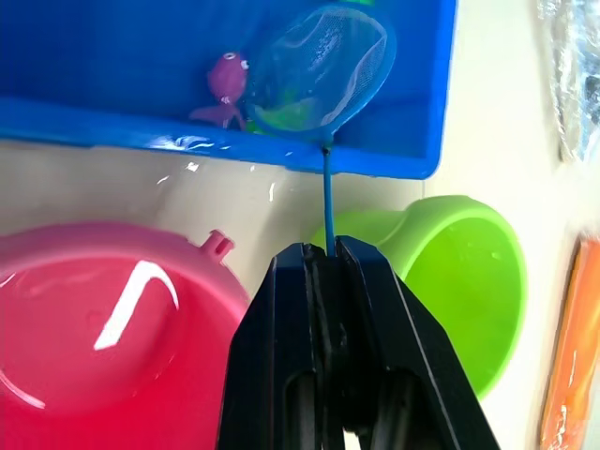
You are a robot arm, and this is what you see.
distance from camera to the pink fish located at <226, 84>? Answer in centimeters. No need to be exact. About 17 centimeters.
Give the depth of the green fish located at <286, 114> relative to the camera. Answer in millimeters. Roughly 156 millimeters from the viewpoint.
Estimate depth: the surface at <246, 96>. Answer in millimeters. The camera is 178 millimeters from the surface at <246, 96>.
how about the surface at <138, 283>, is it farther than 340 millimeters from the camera Nope
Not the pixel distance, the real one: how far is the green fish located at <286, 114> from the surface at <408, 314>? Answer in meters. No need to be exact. My estimate is 0.11 meters.
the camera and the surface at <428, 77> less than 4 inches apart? Nope
